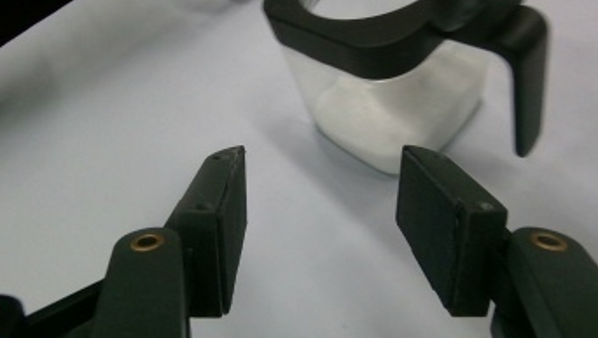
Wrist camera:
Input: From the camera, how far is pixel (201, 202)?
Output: 7.5 cm.
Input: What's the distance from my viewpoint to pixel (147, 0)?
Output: 37.6 cm.
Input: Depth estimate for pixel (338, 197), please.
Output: 18.6 cm.
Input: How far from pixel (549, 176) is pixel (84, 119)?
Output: 30.4 cm.
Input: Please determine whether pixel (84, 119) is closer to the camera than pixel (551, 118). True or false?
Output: False.
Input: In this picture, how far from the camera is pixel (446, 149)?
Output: 18.3 cm.
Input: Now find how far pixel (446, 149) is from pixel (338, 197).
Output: 5.7 cm.
